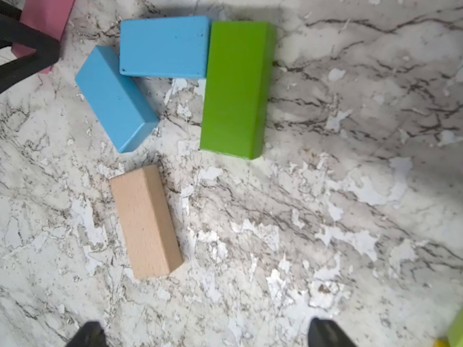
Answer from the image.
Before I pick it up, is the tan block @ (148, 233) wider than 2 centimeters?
yes
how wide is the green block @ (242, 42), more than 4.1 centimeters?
no
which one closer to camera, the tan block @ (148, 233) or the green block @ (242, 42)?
the green block
